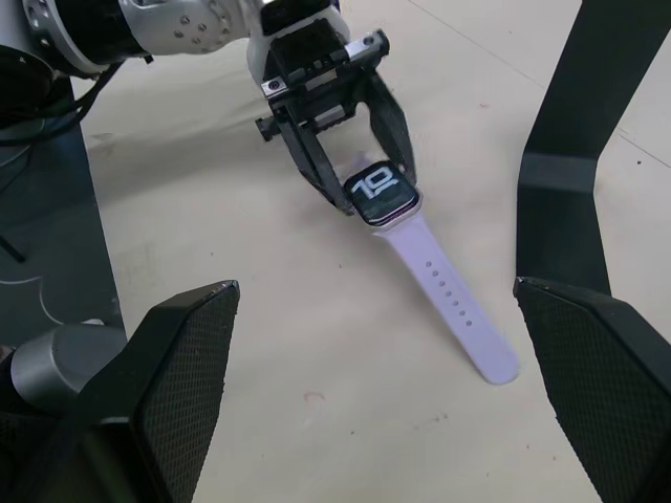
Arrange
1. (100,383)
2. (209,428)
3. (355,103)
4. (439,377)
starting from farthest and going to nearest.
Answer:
(355,103), (439,377), (209,428), (100,383)

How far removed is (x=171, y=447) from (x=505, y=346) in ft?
0.674

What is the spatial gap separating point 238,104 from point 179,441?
1.216 ft

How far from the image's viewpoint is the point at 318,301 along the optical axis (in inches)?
10.05

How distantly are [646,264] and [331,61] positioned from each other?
23.2 centimetres

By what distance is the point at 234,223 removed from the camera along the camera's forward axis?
300mm

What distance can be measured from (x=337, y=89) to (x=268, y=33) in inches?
2.09

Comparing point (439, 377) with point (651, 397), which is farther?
point (439, 377)

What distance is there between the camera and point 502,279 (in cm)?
25.6

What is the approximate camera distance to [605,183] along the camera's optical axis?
303 mm

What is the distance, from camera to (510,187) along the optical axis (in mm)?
306

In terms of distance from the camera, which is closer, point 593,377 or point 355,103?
point 593,377

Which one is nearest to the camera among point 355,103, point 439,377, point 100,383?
point 100,383

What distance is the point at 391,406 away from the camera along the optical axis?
0.215 meters

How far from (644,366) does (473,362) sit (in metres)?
0.173

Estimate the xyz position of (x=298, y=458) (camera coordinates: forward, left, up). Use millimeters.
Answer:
(202, 18, -105)

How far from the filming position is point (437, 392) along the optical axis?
0.712ft

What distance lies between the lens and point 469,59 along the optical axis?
0.417 metres

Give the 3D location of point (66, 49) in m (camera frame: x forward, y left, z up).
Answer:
(0.265, 0.175, 0.129)

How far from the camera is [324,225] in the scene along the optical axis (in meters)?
0.291

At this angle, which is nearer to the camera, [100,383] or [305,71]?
[100,383]

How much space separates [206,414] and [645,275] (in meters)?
0.280

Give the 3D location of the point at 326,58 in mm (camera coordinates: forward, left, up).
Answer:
(229, 5, 106)
